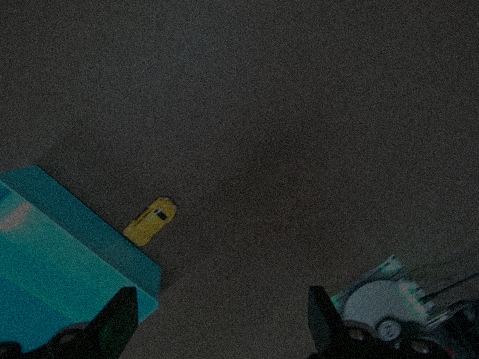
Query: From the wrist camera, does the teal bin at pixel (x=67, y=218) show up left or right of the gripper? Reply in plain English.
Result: That's left.
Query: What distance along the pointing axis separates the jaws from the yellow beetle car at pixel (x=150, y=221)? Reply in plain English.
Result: Looks like 14.0 in.
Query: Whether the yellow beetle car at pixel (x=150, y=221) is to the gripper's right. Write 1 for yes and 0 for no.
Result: 0
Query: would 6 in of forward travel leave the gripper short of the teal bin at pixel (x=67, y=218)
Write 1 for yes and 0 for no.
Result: 1
